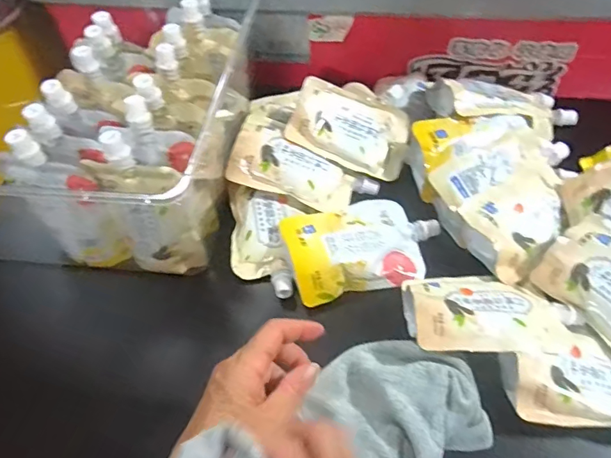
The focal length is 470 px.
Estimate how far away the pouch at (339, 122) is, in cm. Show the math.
Opposite edges: (294, 108), (406, 151)
True size ≈ 12.8 cm
Size in pixels = √((406 − 294)² + (151 − 108)²) = 120 px
Distance from the camera = focal length × true size ÷ size in pixels = 470 × 12.8 ÷ 120 = 50.1 cm
